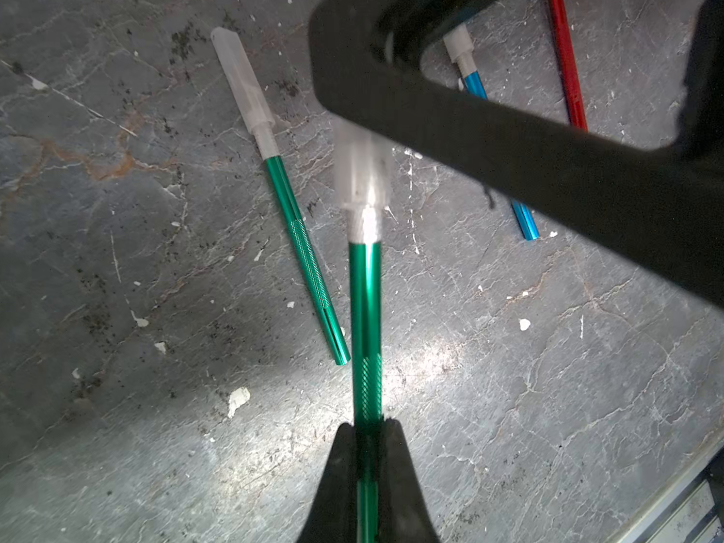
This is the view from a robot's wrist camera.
Q: Work out whether the green knife located at [365, 311] or the point at [332, 214] is the more distant one.
A: It would be the point at [332, 214].
Q: Distance of the point at [587, 422] from the lens? Report lengths in inches.
A: The camera is 8.2 in from the point at [587, 422].
Q: the depth at the point at [690, 439]? Report lengths in inches.
A: Looks like 9.3 in.
Q: How far would I have to move to get from the point at [241, 461] to the green knife located at [365, 311] in a straight line? Report lengths in inches.
A: It comes to 4.4 in.
Q: What depth would a depth sensor at the camera report for the point at [241, 461]? Report lengths in inches.
A: That's 5.9 in.
Q: Determine the distance from the point at [332, 214] to the point at [456, 5]. Report lengths in inches.
A: About 4.3 in apart.
Q: Estimate the camera's range to the point at [456, 5]. Report lengths in inches.
A: 2.3 in or so.
Q: Estimate the distance that separates the point at [690, 439] and the point at [327, 227]. Report lengths in inches.
A: It comes to 11.9 in.
